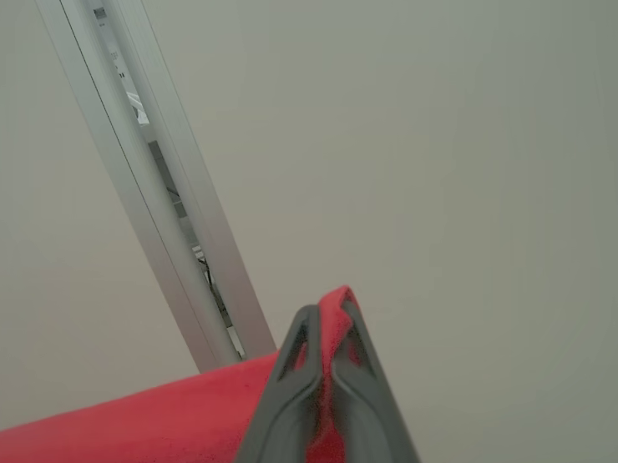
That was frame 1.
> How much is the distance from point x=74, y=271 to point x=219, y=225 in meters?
approximately 0.143 metres
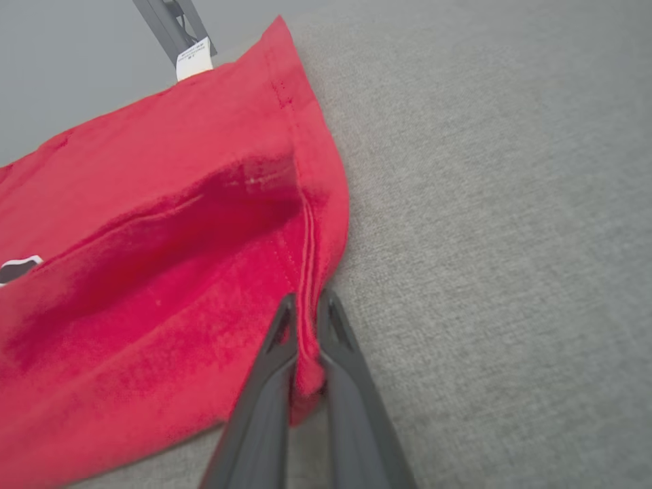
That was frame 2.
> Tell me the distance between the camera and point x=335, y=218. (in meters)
approximately 0.115 metres
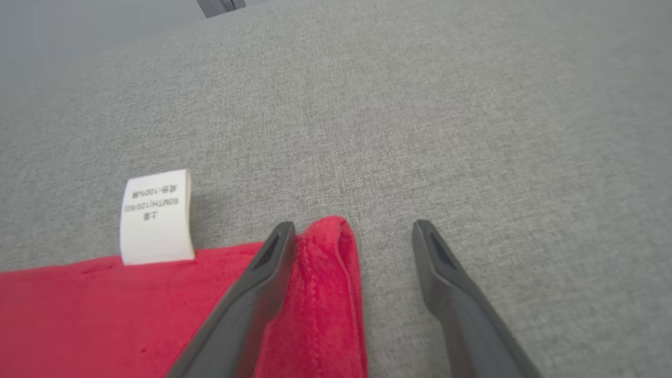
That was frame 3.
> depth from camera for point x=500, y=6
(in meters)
approximately 0.164 metres
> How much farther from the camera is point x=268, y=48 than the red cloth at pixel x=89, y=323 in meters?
approximately 0.083 metres
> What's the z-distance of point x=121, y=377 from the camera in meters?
approximately 0.089 metres
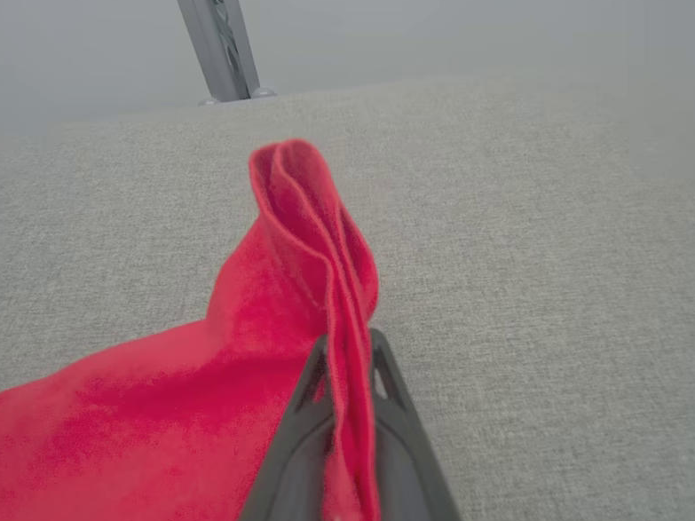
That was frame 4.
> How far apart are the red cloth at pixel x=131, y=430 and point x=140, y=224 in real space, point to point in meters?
approximately 0.124 metres
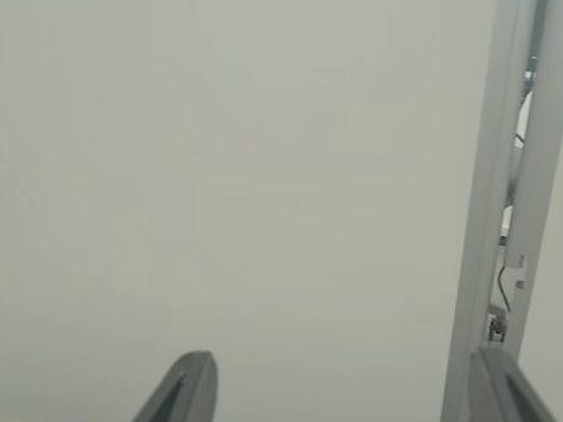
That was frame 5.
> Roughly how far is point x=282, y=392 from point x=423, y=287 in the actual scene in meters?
approximately 0.207 metres
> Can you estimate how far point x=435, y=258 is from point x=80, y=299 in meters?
approximately 0.445 metres
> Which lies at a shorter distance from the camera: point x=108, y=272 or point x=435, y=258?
point x=435, y=258
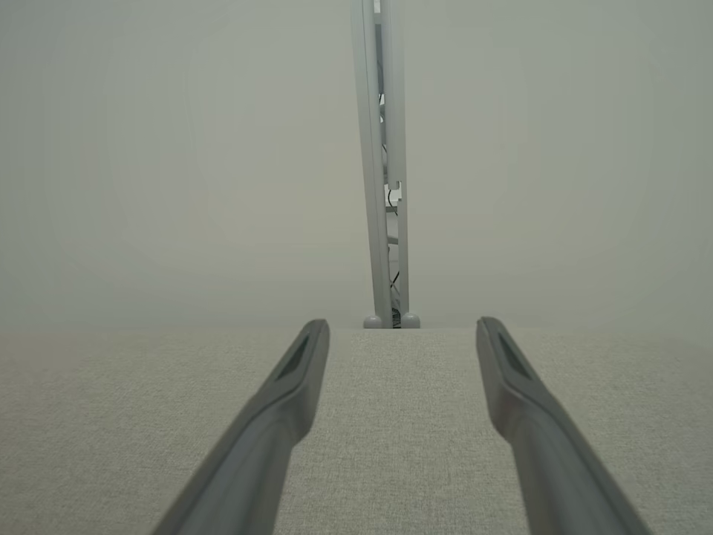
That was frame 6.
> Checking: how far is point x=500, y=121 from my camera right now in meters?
approximately 0.596 metres
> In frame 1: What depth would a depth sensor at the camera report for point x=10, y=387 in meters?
approximately 0.401 metres
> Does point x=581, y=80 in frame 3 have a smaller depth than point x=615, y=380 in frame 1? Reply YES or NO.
YES
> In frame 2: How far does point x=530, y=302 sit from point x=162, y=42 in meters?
approximately 0.589 metres
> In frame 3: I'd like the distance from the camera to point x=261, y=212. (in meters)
approximately 0.115 metres
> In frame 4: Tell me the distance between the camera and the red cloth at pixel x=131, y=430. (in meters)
approximately 0.139 metres
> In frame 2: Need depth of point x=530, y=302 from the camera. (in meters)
approximately 0.090 metres
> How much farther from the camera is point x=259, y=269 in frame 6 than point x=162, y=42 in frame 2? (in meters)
0.236 metres
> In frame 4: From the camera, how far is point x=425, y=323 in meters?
approximately 0.175 metres
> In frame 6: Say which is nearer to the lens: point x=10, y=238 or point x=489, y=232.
point x=489, y=232
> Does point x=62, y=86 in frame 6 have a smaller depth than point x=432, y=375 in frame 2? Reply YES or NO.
NO
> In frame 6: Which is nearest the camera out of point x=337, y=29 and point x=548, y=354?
point x=548, y=354
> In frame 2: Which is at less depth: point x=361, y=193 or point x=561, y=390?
point x=561, y=390
